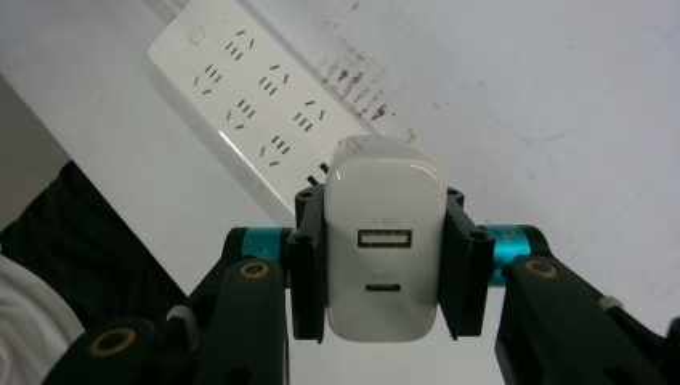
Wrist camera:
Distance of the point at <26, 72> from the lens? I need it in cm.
34.7 cm.
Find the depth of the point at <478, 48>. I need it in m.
0.284 m.
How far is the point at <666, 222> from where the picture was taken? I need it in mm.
260 mm.
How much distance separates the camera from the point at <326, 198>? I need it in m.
0.091 m.
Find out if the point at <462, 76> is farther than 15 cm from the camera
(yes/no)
Yes.
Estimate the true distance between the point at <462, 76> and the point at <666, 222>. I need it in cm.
18.8 cm.
